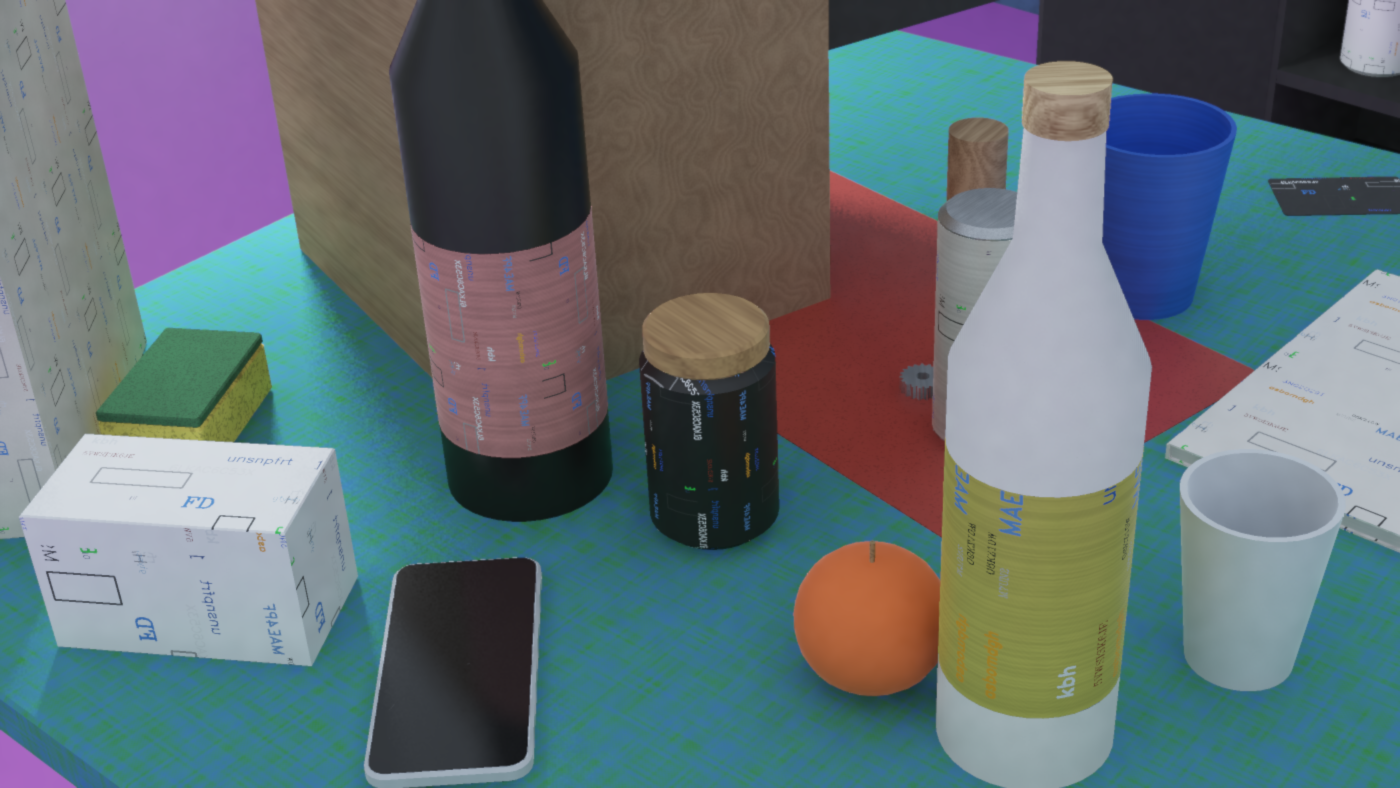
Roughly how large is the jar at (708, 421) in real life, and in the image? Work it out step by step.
True size ≈ 12.6 cm
Endpoints: (705, 293), (712, 549)
Size in pixels = √((712 - 705)² + (549 - 293)²) = 256 px
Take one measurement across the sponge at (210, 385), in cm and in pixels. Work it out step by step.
True size ≈ 8.3 cm
Endpoints: (122, 380), (270, 389)
Size in pixels = √((270 - 122)² + (389 - 380)²) = 148 px
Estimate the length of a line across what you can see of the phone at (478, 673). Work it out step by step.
True size ≈ 7.3 cm
Endpoints: (379, 669), (536, 676)
Size in pixels = √((536 - 379)² + (676 - 669)²) = 157 px
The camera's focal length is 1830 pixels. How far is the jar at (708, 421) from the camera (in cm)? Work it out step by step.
Depth = focal length × true size / size in pixels = 1830 × 12.6 / 256 = 90.1 cm
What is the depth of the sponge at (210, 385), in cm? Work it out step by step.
Depth = focal length × true size / size in pixels = 1830 × 8.3 / 148 = 102.6 cm
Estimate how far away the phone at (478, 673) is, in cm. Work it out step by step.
Depth = focal length × true size / size in pixels = 1830 × 7.3 / 157 = 85.1 cm
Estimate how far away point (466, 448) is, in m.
0.92
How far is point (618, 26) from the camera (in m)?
0.95
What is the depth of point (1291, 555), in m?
0.76
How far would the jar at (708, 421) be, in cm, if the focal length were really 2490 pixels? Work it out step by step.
Depth = focal length × true size / size in pixels = 2490 × 12.6 / 256 = 122.6 cm
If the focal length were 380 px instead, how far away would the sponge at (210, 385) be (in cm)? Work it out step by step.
Depth = focal length × true size / size in pixels = 380 × 8.3 / 148 = 21.3 cm
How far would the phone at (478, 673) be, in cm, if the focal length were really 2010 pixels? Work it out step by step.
Depth = focal length × true size / size in pixels = 2010 × 7.3 / 157 = 93.5 cm
